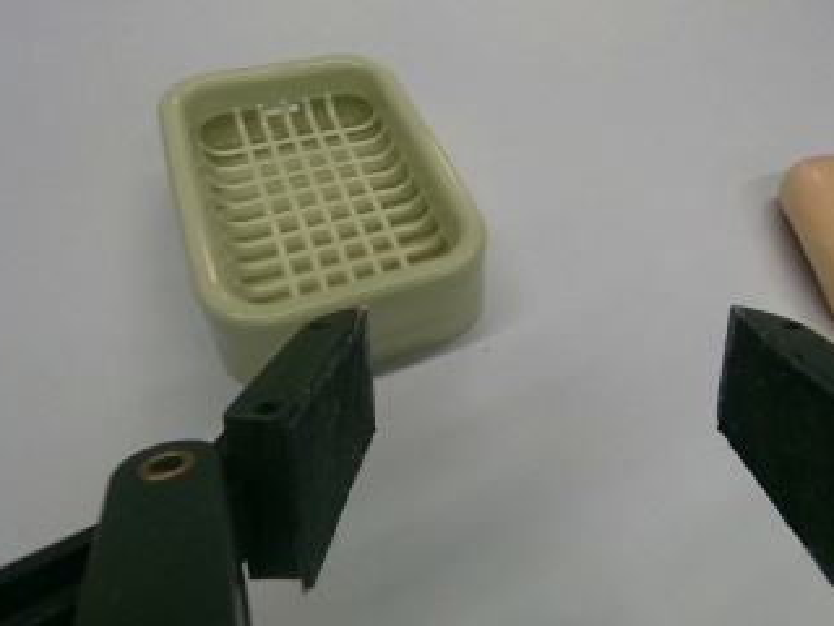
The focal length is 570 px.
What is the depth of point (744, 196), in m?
0.24
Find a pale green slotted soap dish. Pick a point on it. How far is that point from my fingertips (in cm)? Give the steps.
Where the fingertips would meet: at (535, 350), depth ≈ 11.4 cm
Pale green slotted soap dish: at (332, 223), depth ≈ 18.9 cm
Forward = object depth - fingertip depth = 18.9 - 11.4 = 7.5 cm
Right of the fingertips ≈ -6.2 cm
Down from the fingertips ≈ -3.8 cm
Total distance = sqrt(forward^2 + right^2 + down^2) = sqrt(7.5^2 + (-6.2)^2 + (-3.8)^2) = 10.4 cm
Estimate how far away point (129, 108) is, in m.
0.24
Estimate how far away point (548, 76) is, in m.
0.29
